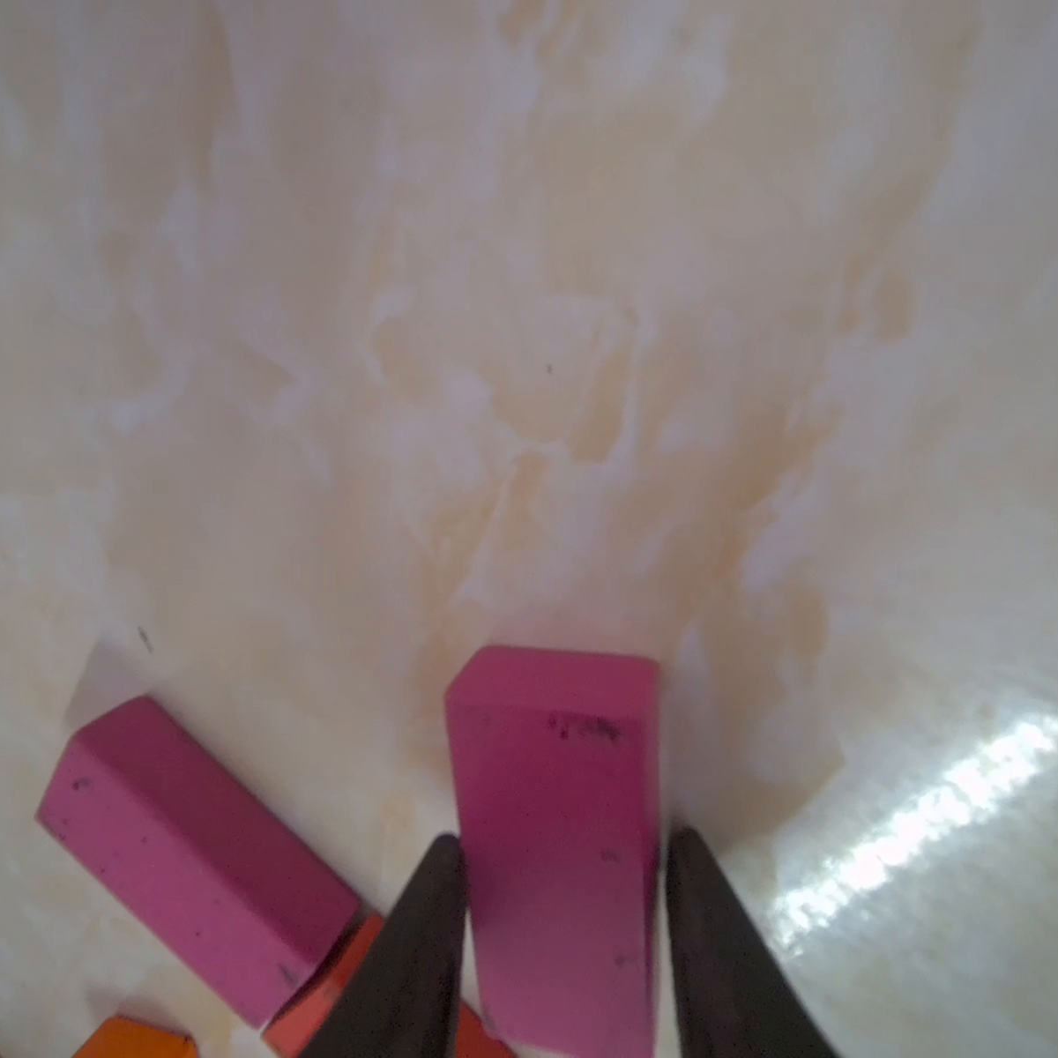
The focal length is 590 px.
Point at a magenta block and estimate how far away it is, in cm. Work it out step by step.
Location: (148, 813)
Opposite edges: (71, 737), (314, 970)
Span in pixels = √((314 − 71)² + (970 − 737)²) = 337 px
Actual span ≈ 6.0 cm
Distance from the camera = focal length × actual span / span in pixels = 590 × 6.0 / 337 = 10.5 cm
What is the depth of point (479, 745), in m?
0.081
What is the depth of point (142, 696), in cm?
12.1
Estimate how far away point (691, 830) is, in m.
0.093
